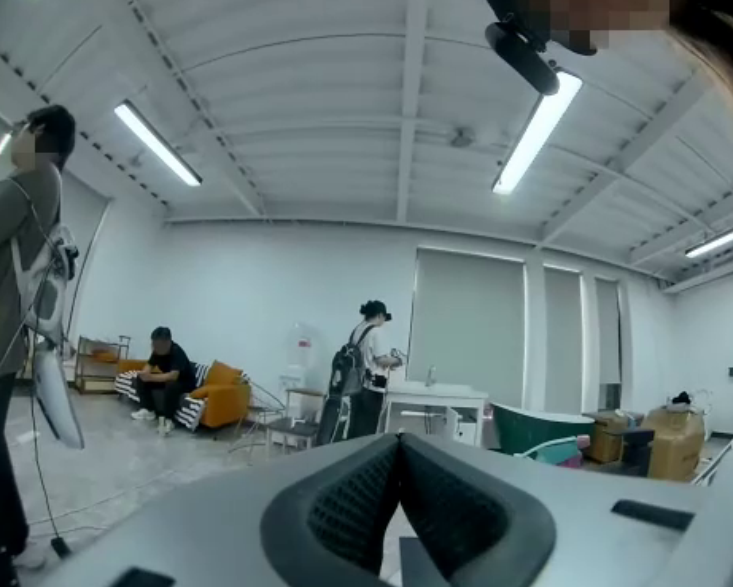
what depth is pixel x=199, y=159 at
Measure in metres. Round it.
2.76 metres

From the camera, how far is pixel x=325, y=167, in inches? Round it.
112 inches

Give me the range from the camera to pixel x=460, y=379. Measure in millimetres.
3103 millimetres

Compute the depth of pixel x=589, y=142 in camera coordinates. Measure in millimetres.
1559 millimetres

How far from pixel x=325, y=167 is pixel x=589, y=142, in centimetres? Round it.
290 centimetres

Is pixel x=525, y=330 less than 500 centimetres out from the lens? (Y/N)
Y

